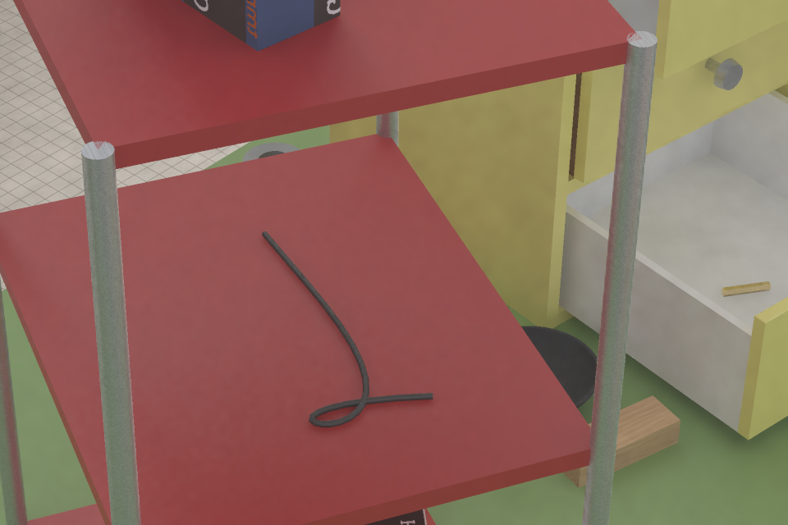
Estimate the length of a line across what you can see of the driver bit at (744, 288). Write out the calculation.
Actual span: about 4.5 cm
Endpoints: (721, 292), (770, 285)
Span in the image = sqrt((770 - 721)^2 + (292 - 285)^2) = 49 px
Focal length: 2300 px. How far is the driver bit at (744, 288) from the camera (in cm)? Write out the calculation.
Depth = focal length * actual span / span in the image = 2300 * 4.5 / 49 = 211.2 cm
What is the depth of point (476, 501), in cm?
184.2
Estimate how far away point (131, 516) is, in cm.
130.7
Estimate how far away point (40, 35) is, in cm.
124.5
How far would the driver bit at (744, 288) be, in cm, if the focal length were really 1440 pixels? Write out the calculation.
Depth = focal length * actual span / span in the image = 1440 * 4.5 / 49 = 132.2 cm
